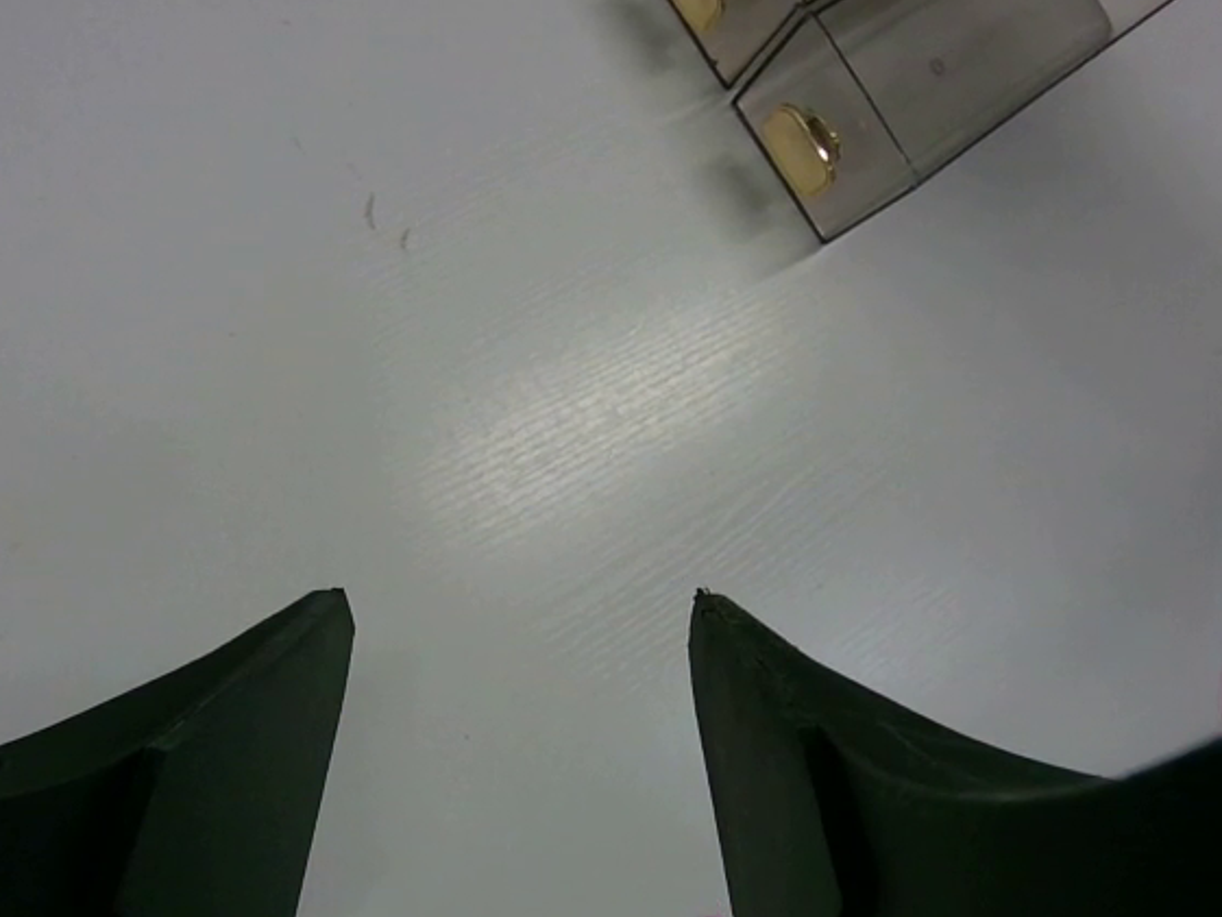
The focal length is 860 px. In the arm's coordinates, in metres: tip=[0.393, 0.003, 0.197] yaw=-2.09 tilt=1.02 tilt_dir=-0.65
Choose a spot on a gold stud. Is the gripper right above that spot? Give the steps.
Gold stud: pixel (800, 140)
Where the gripper would land: (433, 617)
Gap right in the picture ≈ 0.143 m
Gap up in the picture ≈ 0.190 m
Picture right, in the arm's axes = (cos(yaw), sin(yaw)) = (cos(-2.09), sin(-2.09)) = (-0.496, -0.868)
Picture up, in the arm's axes = (-sin(yaw), cos(yaw)) = (0.868, -0.496)
Move = gap right * picture right + gap up * picture up = 0.143 * (-0.496, -0.868) + 0.190 * (0.868, -0.496) = (0.094, -0.218) m
New position = tip + move = (0.393, 0.003) + (0.094, -0.218) = (0.487, -0.215) m
Length of the move = sqrt(0.094^2 + (-0.218)^2) = 0.237 m
Lined up (within 0.02 m)? 0.237 >= 0.02, so no
